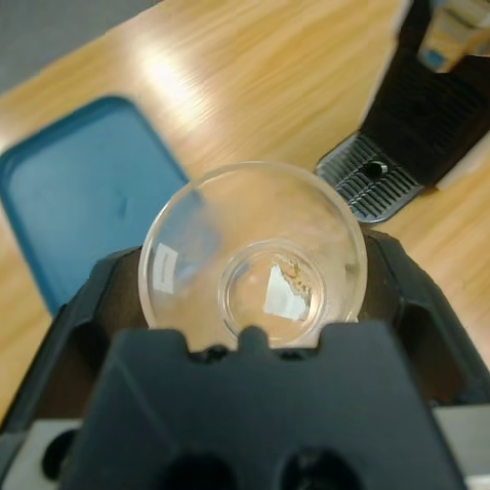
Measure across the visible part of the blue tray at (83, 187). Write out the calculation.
Physical size ≈ 17.3 cm
Edges: (17, 240), (162, 143)
Apparent size = √((162 − 17)² + (240 − 143)²) = 174 px
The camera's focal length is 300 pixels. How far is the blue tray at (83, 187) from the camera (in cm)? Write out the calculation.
Distance = focal length × physical size / apparent size = 300 × 17.3 / 174 = 29.8 cm
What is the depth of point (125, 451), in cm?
4.2
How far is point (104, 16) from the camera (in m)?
1.486
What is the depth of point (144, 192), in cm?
31.0
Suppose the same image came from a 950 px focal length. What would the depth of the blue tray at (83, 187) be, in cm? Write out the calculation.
Distance = focal length × physical size / apparent size = 950 × 17.3 / 174 = 94.5 cm
